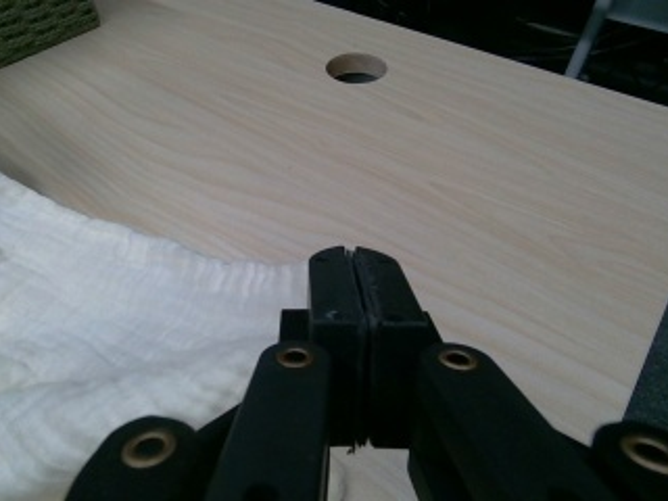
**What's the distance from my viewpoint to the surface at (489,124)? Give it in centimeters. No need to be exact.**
I'd estimate 32cm.

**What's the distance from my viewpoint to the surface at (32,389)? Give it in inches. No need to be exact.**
About 7in from the camera.

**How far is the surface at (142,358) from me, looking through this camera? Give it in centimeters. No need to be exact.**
Its depth is about 19cm.

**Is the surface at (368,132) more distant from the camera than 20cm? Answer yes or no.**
Yes

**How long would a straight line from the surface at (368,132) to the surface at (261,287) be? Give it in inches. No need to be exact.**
Just about 6in.

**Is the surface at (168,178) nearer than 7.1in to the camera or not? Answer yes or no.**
No

